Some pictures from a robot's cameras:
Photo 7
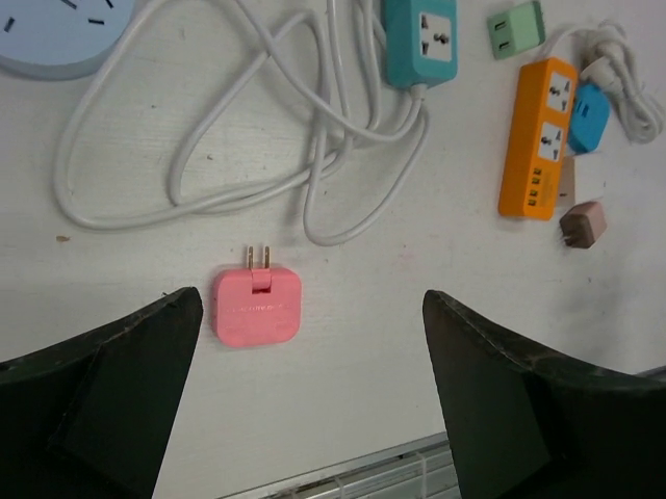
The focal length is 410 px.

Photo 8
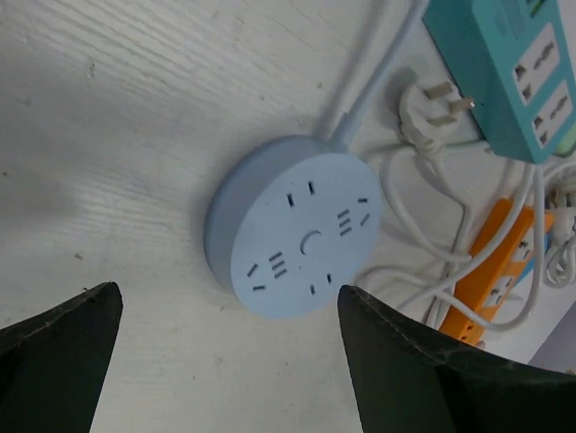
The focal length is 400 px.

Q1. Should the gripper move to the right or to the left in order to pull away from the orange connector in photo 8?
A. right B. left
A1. B

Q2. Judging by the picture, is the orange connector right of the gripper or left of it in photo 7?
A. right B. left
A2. A

